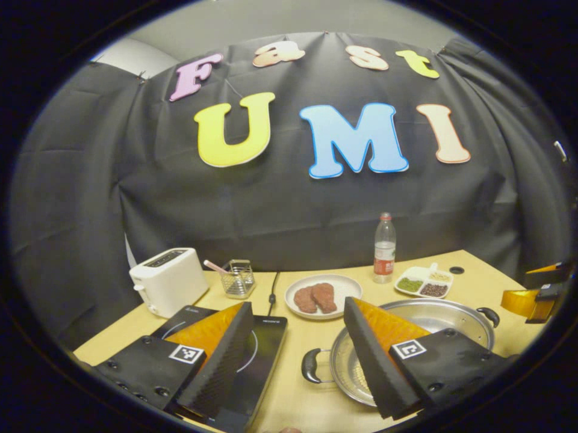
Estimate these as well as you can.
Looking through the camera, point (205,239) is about 75 cm away.
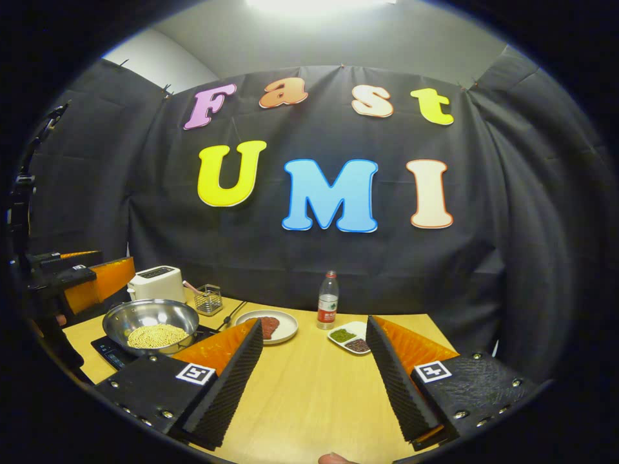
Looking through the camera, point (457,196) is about 64 cm away.
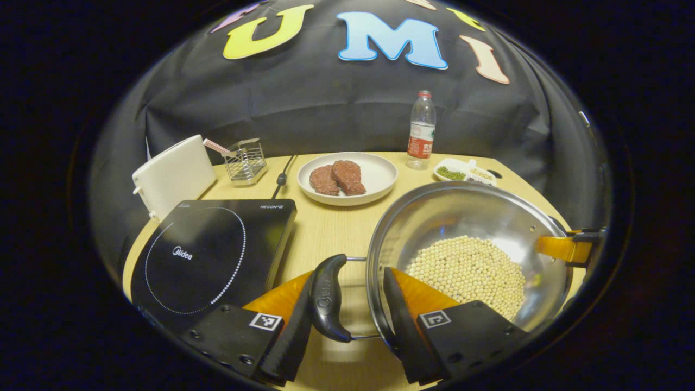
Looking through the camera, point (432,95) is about 41 cm away.
